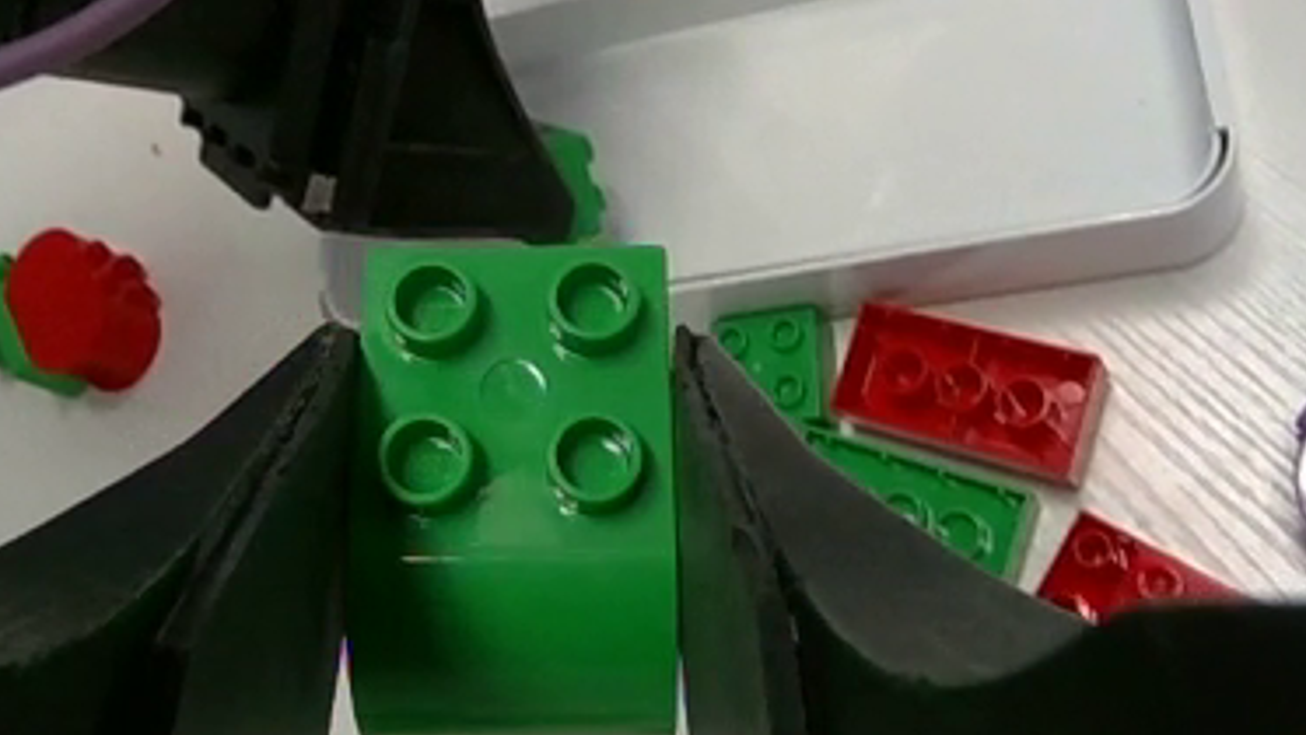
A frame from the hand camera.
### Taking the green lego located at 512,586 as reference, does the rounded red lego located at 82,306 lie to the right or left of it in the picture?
Left.

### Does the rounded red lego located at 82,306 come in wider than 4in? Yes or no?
No.

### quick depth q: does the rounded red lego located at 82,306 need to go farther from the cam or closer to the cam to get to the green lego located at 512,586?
Closer.

